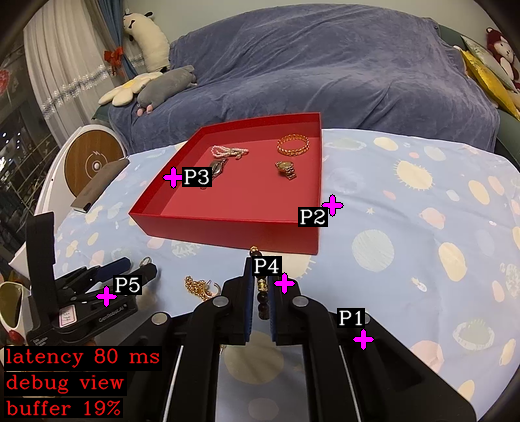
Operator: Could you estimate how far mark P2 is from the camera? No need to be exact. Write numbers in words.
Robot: two hundred twenty-seven millimetres
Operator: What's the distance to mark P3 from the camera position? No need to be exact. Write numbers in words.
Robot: three hundred thirteen millimetres
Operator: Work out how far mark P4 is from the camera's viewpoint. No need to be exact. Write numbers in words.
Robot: ninety-three millimetres
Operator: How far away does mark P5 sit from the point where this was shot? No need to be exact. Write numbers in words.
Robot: one hundred twenty-three millimetres
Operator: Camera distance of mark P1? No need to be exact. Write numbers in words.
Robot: fifty-one millimetres
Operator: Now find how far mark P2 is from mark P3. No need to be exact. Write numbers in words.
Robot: two hundred fifty-two millimetres
